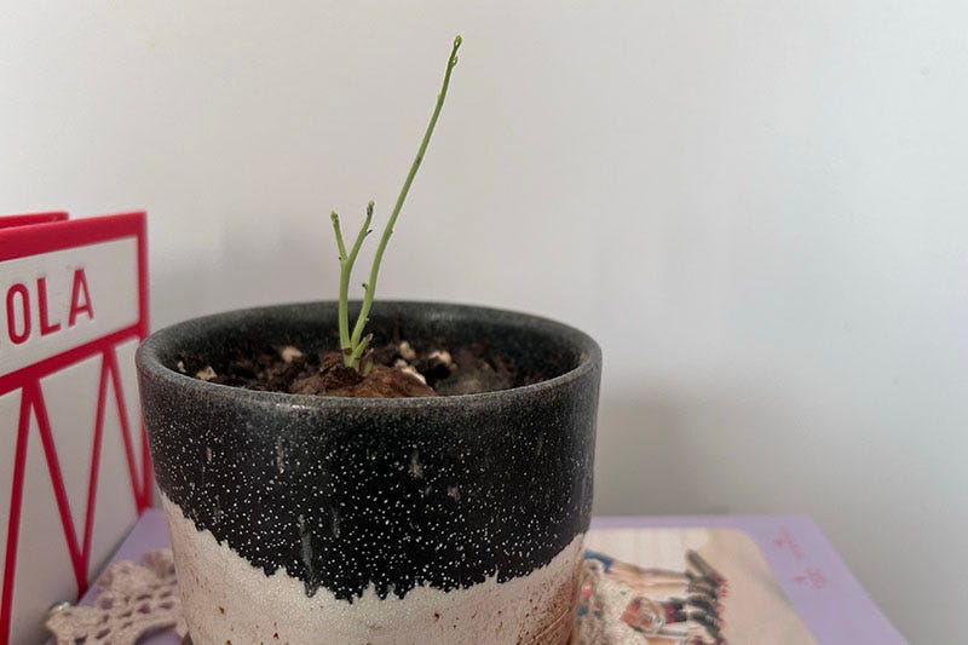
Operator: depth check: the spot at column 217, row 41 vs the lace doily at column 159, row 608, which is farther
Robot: The spot at column 217, row 41.
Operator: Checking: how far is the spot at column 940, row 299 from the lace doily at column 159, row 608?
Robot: 10.8 in.
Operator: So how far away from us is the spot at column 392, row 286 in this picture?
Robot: 15.0 in.
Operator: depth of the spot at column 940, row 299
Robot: 15.1 in.
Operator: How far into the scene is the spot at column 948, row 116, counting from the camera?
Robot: 14.6 in.
